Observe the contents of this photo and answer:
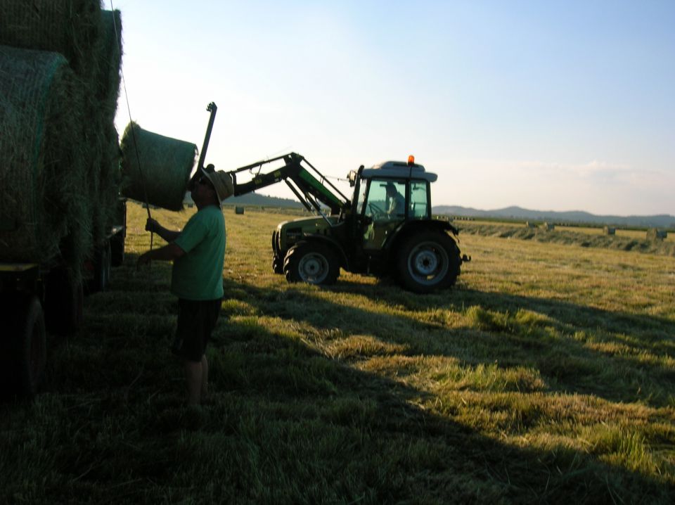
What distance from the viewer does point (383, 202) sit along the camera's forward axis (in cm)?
1017

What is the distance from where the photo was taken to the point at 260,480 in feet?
10.0

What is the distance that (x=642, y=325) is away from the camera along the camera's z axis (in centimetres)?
816

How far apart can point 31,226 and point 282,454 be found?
208 cm

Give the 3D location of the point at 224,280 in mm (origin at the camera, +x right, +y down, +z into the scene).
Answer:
(-1930, 475, 10258)

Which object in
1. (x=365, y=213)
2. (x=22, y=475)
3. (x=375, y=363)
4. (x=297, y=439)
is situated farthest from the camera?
(x=365, y=213)

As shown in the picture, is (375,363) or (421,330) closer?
(375,363)

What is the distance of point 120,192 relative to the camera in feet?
20.4

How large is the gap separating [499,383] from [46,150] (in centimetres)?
377

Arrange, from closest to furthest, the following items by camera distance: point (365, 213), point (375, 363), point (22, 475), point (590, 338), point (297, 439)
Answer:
point (22, 475)
point (297, 439)
point (375, 363)
point (590, 338)
point (365, 213)

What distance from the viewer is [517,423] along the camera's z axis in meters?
4.12

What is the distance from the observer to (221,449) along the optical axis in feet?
10.9

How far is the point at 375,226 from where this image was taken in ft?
33.2

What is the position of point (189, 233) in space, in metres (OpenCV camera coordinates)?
(-0.97, -0.13, 3.95)

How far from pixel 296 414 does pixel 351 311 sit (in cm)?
375

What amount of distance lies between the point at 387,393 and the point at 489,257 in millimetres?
14117

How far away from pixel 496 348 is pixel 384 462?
317 cm

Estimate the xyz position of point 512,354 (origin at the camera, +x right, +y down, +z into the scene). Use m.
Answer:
(1.77, 1.03, 6.07)

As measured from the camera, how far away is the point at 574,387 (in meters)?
5.11

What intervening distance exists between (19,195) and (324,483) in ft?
8.07

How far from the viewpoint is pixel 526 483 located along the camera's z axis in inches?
131

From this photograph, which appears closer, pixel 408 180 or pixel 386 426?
pixel 386 426
